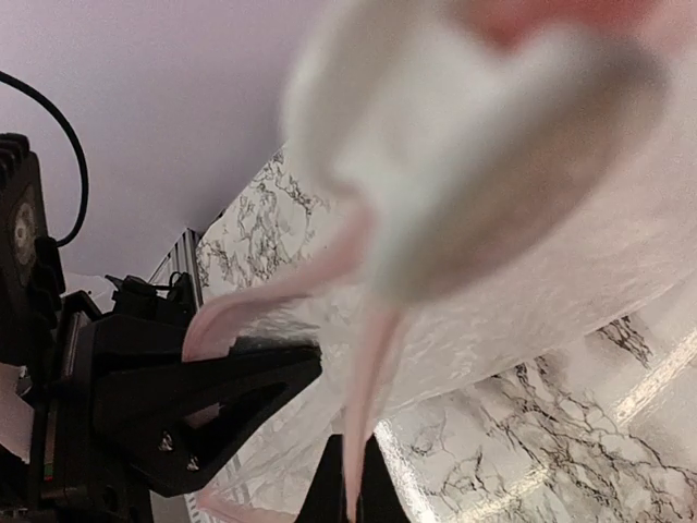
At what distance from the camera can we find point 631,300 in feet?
0.650

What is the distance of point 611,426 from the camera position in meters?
0.185

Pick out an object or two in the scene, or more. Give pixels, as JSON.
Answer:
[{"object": "blurred slider", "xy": [468, 141]}, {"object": "zipper strip", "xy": [377, 360]}]

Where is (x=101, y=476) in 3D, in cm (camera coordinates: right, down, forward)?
(-6.8, 6.3, 8.0)

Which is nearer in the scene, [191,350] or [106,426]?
[106,426]

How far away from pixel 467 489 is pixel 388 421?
0.090 meters

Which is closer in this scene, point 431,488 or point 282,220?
point 431,488

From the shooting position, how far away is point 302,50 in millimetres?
551

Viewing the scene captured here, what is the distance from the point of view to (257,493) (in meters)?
0.336

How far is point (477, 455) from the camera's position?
0.774 feet

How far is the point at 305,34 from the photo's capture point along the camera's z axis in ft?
1.764

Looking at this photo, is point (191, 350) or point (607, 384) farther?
point (607, 384)

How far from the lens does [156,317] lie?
51.3cm

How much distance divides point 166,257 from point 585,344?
747mm

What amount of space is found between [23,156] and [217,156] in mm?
605

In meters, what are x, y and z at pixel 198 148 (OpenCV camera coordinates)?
(-0.247, -0.193, 0.610)

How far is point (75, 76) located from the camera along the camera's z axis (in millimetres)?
447

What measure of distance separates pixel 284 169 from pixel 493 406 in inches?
17.39
